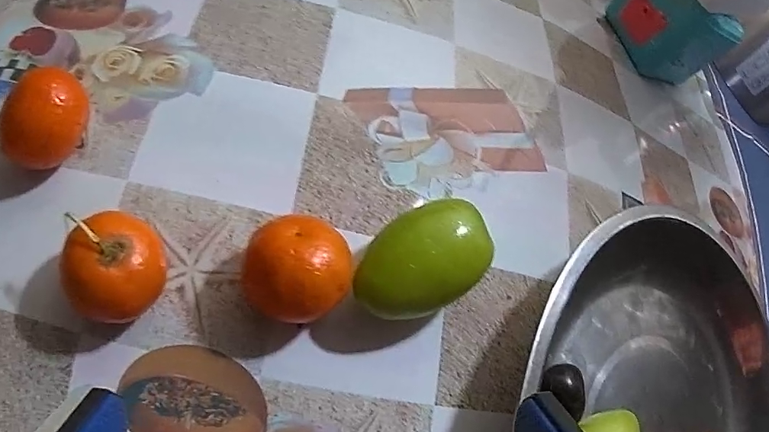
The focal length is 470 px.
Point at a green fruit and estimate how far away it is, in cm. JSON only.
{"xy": [429, 257], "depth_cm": 15.3}
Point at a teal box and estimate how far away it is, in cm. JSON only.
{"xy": [670, 36], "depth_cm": 23.6}
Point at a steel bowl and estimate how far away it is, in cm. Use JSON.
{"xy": [661, 325], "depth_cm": 20.7}
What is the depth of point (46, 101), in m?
0.142
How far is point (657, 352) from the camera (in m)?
0.201
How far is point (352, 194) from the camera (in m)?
0.191
